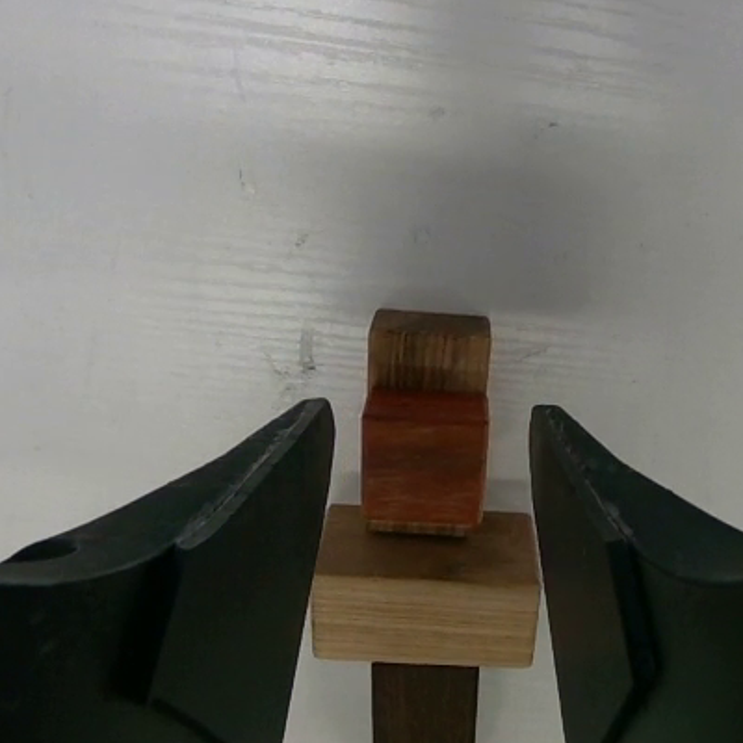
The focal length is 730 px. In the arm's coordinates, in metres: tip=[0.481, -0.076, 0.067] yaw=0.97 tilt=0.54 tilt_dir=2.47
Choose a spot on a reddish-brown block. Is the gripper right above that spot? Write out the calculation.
Reddish-brown block: pixel (424, 459)
Where the gripper would land: (430, 366)
Offset right in the image: about -0.002 m
Offset up in the image: about -0.018 m
Image right, in the arm's axes = (cos(yaw), sin(yaw)) = (cos(0.97), sin(0.97)) = (0.565, 0.825)
Image up, in the arm's axes = (-sin(yaw), cos(yaw)) = (-0.825, 0.565)
Move = offset right * image right + offset up * image up = -0.002 * (0.565, 0.825) + (-0.018) * (-0.825, 0.565) = (0.014, -0.012) m
Goal = tip + move = (0.481, -0.076) + (0.014, -0.012) = (0.495, -0.088) m
Distance to move = sqrt(0.014^2 + (-0.012)^2) = 0.018 m
Lined up (within 0.02 m)? 0.018 < 0.02, so yes
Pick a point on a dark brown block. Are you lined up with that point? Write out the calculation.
Dark brown block: pixel (424, 719)
Where the gripper would land: (430, 366)
Offset right in the image: about -0.003 m
Offset up in the image: about -0.104 m
Image right, in the arm's axes = (cos(yaw), sin(yaw)) = (cos(0.97), sin(0.97)) = (0.565, 0.825)
Image up, in the arm's axes = (-sin(yaw), cos(yaw)) = (-0.825, 0.565)
Move = offset right * image right + offset up * image up = -0.003 * (0.565, 0.825) + (-0.104) * (-0.825, 0.565) = (0.084, -0.061) m
Goal = tip + move = (0.481, -0.076) + (0.084, -0.061) = (0.565, -0.137) m
Distance to move = sqrt(0.084^2 + (-0.061)^2) = 0.104 m
Lined up (within 0.02 m)? 0.104 >= 0.02, so no
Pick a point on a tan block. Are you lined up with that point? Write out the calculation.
Tan block: pixel (430, 591)
Where the gripper would land: (430, 366)
Offset right in the image: about -0.001 m
Offset up in the image: about -0.057 m
Image right, in the arm's axes = (cos(yaw), sin(yaw)) = (cos(0.97), sin(0.97)) = (0.565, 0.825)
Image up, in the arm's axes = (-sin(yaw), cos(yaw)) = (-0.825, 0.565)
Move = offset right * image right + offset up * image up = -0.001 * (0.565, 0.825) + (-0.057) * (-0.825, 0.565) = (0.046, -0.033) m
Goal = tip + move = (0.481, -0.076) + (0.046, -0.033) = (0.527, -0.109) m
Distance to move = sqrt(0.046^2 + (-0.033)^2) = 0.057 m
Lined up (within 0.02 m)? 0.057 >= 0.02, so no
